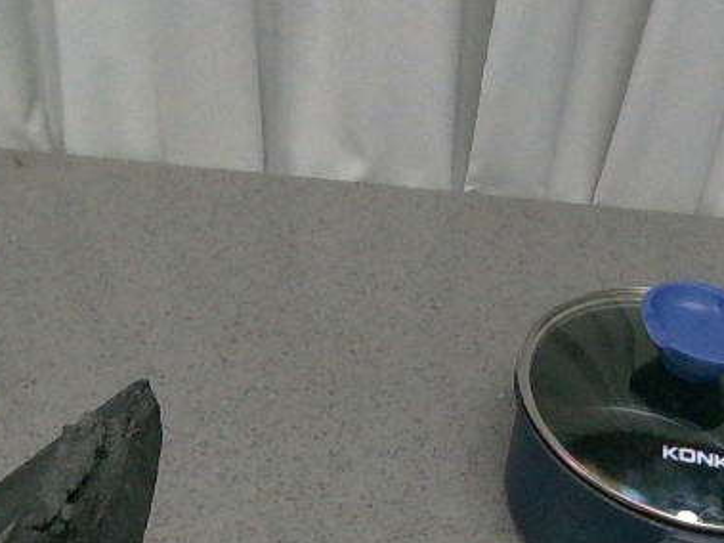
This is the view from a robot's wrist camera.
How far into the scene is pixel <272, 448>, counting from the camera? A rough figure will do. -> Roughly 45 centimetres.
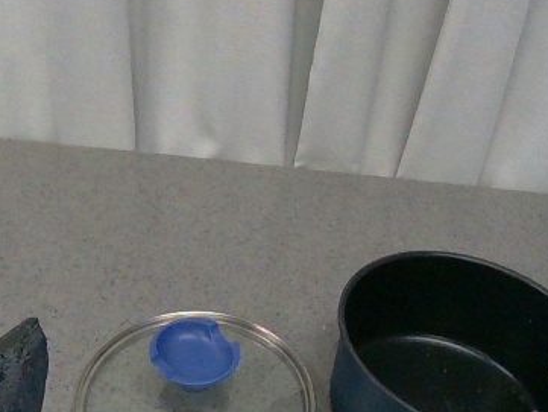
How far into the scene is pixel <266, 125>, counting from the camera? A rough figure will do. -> Roughly 71 centimetres.
